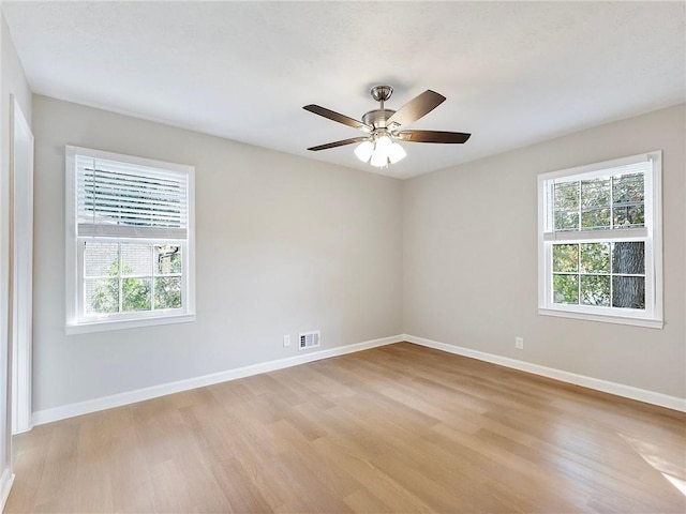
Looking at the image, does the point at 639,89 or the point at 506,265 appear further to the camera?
the point at 506,265

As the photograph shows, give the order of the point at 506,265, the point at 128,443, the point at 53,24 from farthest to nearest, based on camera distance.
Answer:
the point at 506,265 → the point at 128,443 → the point at 53,24

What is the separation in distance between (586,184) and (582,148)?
373 mm

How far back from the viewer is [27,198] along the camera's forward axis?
244cm

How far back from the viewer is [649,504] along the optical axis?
1734 millimetres

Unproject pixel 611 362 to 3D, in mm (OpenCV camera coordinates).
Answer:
(2572, 1011, 3145)

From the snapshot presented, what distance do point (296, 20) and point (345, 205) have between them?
9.48 ft

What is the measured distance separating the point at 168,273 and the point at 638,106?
4527mm

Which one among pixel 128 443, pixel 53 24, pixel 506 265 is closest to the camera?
pixel 53 24

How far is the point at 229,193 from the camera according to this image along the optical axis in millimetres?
3572

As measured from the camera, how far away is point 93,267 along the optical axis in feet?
9.37

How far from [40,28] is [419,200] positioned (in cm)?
432

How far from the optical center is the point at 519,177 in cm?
386

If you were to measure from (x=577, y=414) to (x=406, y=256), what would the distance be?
300 cm

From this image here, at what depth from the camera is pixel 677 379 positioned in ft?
9.12

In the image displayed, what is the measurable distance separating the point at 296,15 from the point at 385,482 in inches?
105

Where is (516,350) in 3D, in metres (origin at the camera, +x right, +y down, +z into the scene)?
(2.05, 1.11, 3.89)

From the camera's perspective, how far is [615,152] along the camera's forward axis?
313 cm

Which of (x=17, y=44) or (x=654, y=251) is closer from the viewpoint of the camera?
(x=17, y=44)

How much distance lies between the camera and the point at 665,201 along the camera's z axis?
2844 millimetres

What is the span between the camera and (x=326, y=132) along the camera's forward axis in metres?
3.38

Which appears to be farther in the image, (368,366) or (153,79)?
(368,366)

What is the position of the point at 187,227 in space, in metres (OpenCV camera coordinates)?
(-1.56, -0.30, 3.29)
